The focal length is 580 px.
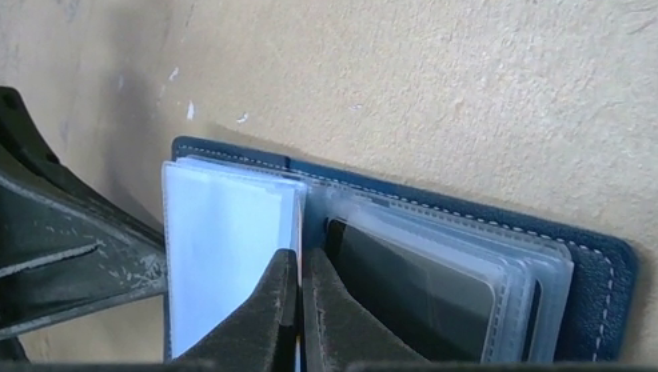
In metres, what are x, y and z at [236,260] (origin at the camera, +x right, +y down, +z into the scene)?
(-0.030, 0.024, 0.185)

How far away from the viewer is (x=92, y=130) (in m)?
0.306

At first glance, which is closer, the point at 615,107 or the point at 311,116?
the point at 615,107

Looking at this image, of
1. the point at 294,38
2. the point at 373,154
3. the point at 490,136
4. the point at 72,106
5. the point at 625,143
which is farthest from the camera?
the point at 72,106

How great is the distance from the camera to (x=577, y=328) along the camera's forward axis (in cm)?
11.4

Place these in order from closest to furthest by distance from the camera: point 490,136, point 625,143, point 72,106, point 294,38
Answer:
point 625,143 → point 490,136 → point 294,38 → point 72,106

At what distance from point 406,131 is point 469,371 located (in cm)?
11.8

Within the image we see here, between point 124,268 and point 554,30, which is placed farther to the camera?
point 124,268

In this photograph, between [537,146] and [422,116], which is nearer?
[537,146]

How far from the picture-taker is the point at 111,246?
0.696 feet

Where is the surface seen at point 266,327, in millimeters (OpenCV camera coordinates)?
(-10, 22, 91)

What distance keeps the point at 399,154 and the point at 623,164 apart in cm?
5.5

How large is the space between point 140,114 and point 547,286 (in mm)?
204

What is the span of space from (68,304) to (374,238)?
0.135 metres

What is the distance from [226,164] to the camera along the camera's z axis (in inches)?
8.03

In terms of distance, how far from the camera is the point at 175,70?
0.238 metres

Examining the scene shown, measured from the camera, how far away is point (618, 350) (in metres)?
0.109

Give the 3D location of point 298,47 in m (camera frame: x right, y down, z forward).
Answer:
(-0.010, -0.043, 0.180)

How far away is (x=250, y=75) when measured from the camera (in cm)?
19.9

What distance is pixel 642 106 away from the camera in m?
0.108

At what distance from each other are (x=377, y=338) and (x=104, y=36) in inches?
10.21

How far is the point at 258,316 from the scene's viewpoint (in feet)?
0.315

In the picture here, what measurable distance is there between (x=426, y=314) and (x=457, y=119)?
0.046m
